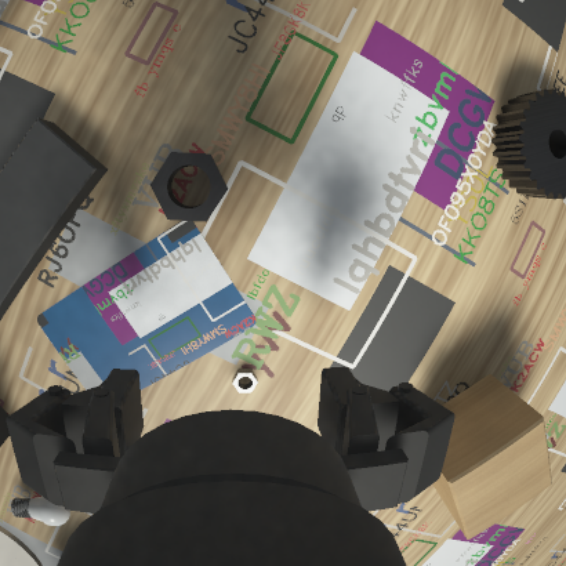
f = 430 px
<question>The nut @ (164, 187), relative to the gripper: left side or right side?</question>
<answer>It's left for the nut @ (164, 187).</answer>
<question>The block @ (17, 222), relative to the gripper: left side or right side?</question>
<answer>It's left for the block @ (17, 222).</answer>
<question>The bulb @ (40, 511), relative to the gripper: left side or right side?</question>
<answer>It's left for the bulb @ (40, 511).</answer>
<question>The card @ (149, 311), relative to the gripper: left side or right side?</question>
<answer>It's left for the card @ (149, 311).</answer>
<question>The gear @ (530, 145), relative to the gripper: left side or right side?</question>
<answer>It's right for the gear @ (530, 145).</answer>
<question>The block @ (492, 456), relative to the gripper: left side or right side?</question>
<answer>It's right for the block @ (492, 456).</answer>
